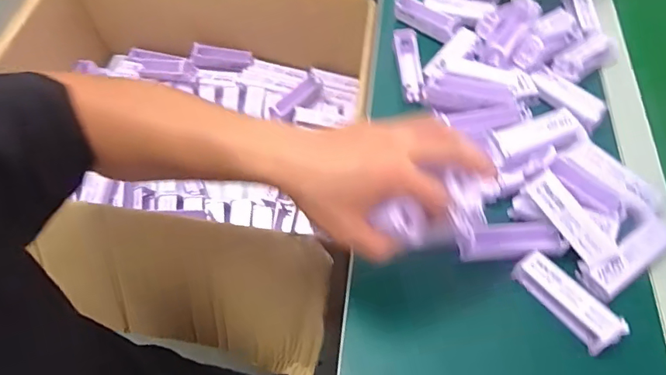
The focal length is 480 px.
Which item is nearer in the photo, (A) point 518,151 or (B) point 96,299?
(A) point 518,151

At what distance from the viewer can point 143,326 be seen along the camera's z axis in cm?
64.8

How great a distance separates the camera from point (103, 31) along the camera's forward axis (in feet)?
2.737

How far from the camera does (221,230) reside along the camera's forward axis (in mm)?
539

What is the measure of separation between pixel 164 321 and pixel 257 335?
0.131 metres

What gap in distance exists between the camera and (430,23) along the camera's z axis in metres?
0.677

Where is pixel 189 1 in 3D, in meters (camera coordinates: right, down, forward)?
(-0.235, -0.304, 0.803)

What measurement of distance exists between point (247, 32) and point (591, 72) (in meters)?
0.541

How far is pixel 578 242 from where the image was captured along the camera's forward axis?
45.8 cm

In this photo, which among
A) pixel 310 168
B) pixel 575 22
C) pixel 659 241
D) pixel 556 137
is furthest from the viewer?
pixel 575 22

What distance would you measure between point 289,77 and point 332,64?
79 mm

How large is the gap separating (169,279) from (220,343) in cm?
11.0

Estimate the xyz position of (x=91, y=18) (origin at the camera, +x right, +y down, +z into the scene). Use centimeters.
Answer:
(-39.9, -28.0, 81.6)

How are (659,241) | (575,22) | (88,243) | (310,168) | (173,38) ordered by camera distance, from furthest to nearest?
1. (173,38)
2. (575,22)
3. (88,243)
4. (659,241)
5. (310,168)

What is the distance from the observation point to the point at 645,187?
496 millimetres

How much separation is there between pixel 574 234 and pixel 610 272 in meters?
0.047

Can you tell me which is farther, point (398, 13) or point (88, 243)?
point (398, 13)

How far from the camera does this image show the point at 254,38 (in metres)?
0.846

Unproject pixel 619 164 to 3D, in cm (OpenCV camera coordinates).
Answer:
(30.4, -2.4, 50.6)

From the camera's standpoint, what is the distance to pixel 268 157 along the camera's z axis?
36.8 cm

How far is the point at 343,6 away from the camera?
767 mm

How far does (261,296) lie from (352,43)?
449 millimetres

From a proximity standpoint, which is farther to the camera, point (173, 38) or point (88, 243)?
point (173, 38)
